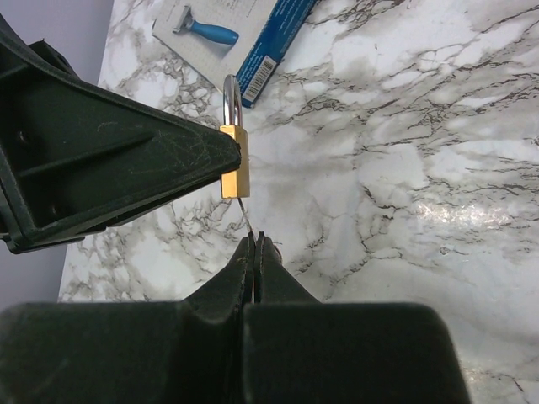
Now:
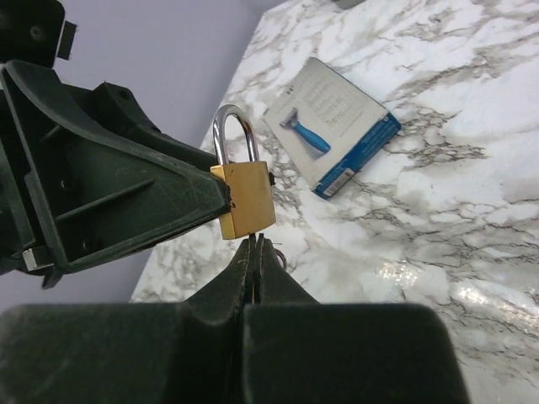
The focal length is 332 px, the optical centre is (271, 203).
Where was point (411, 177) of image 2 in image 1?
[347, 44]
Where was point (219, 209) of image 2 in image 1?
moved
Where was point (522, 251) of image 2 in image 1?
[510, 87]
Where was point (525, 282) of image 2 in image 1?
[523, 125]
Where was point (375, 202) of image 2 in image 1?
[309, 91]
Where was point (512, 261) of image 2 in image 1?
[499, 105]
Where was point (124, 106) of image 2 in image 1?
moved
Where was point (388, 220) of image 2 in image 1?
[330, 108]
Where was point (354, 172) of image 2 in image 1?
[276, 63]
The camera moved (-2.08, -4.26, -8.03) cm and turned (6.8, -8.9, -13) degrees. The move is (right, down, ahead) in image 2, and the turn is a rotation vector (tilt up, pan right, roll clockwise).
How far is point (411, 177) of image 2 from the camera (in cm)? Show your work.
Same point in image 1: (347, 44)
Lens distortion: small
With the camera's turn undone = (347, 44) rotated by (-6.8, 8.9, 13) degrees = (429, 109)
Shift in y = 109 − 177 = -68 px
Pixels from centre = 109 − 203 = -94 px
Depth = (focal length × move down − pixels from centre × move ahead) ÷ shift = (332 × (-4.26) − (-94) × (-8.03)) ÷ (-68) = (-1414.32 − 754.82) ÷ (-68) = -2169.14 ÷ (-68) = 31.9 cm
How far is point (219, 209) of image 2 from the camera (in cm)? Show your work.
Same point in image 1: it moved, so can't triangulate
Estimated depth ≈ 13.1 cm
